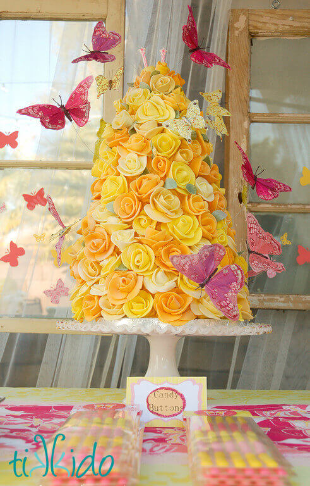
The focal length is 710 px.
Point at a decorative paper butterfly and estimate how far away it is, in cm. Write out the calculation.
Position in the image: (212, 279)
Edge pixels: (192, 254), (239, 314)
Span in pixels = √((239 - 192)² + (314 - 254)²) = 76 px
Actual span ≈ 10.0 cm
Distance = focal length · actual span / span in pixels = 710 · 10.0 / 76 = 93.4 cm
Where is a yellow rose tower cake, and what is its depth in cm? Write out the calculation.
Position in the image: (152, 212)
Edge pixels: (144, 318), (160, 62)
Span in pixels = √((160 - 144)² + (318 - 62)²) = 256 px
Actual span ≈ 36.4 cm
Distance = focal length · actual span / span in pixels = 710 · 36.4 / 256 = 101.0 cm
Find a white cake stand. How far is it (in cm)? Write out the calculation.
Position in the image: (164, 336)
Edge pixels: (56, 326), (268, 332)
Span in pixels = √((268 - 56)² + (332 - 326)²) = 212 px
Actual span ≈ 29.6 cm
Distance = focal length · actual span / span in pixels = 710 · 29.6 / 212 = 99.1 cm
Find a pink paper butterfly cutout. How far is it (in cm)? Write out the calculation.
Position in the image: (62, 111)
Edge pixels: (19, 114), (87, 99)
Span in pixels = √((87 - 19)² + (114 - 99)²) = 70 px
Actual span ≈ 11.2 cm
Distance = focal length · actual span / span in pixels = 710 · 11.2 / 70 = 113.6 cm
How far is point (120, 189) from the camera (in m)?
1.010
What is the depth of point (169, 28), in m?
1.472
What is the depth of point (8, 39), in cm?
149.3
